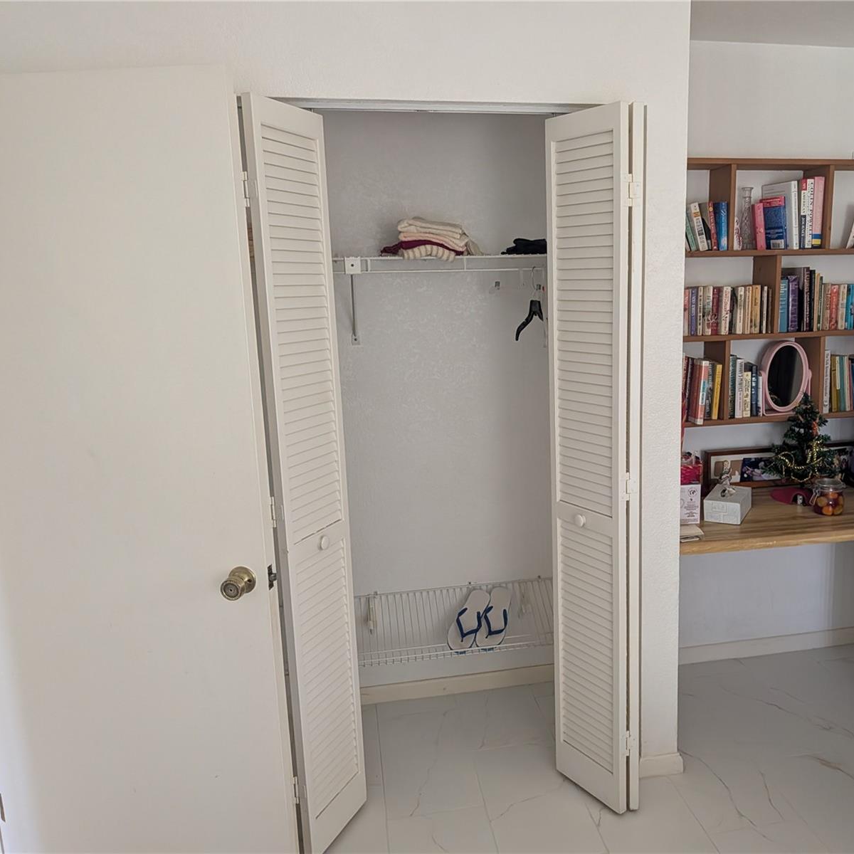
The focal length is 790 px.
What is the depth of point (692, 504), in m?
2.733
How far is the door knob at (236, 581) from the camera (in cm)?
179.2
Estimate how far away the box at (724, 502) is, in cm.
283.6
